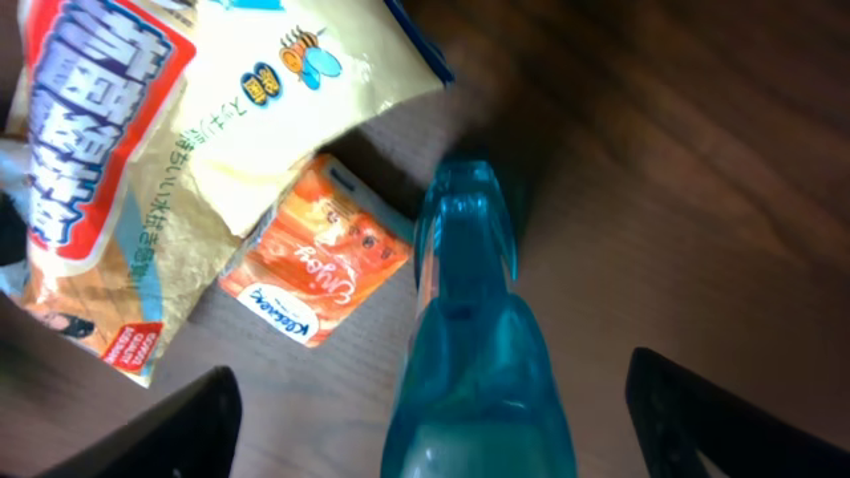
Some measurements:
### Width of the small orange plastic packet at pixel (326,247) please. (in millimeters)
75 mm, roughly.

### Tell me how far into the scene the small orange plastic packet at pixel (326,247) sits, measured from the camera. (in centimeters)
Looks like 17.4 cm.

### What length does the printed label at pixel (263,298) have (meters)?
I'd say 0.035 m.

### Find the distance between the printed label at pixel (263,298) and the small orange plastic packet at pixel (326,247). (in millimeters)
Looks like 39 mm.

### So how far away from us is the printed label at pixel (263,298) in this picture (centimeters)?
Its depth is about 18.5 cm.

